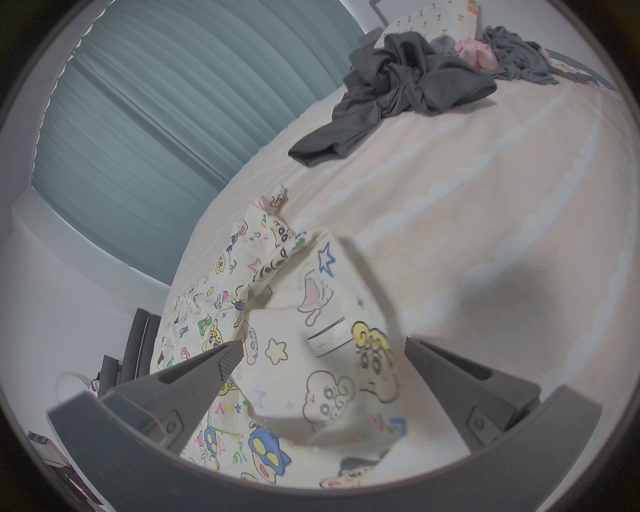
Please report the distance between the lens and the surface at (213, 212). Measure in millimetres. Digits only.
828
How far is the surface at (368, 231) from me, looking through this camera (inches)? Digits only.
5.9
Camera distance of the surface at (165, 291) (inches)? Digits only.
69.8
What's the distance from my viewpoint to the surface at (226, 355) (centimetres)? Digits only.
7.2
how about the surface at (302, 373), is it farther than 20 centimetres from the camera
No.
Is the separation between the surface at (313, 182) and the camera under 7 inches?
No.
